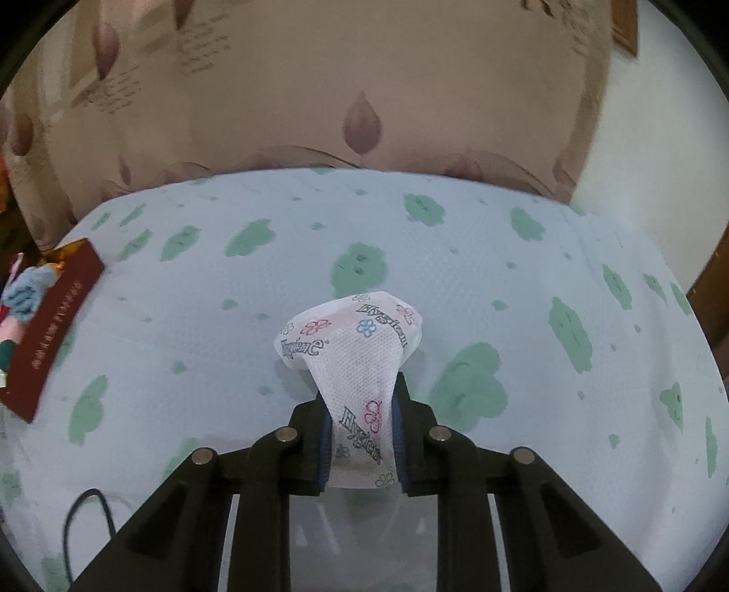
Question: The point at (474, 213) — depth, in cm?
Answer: About 28.5 cm

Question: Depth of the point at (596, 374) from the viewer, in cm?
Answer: About 15.3 cm

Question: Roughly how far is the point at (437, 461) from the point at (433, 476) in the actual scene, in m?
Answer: About 0.006 m

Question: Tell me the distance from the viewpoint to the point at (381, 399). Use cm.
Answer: About 10.0 cm

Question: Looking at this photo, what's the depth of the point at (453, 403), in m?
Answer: About 0.149 m

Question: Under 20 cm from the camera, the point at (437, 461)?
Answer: Yes

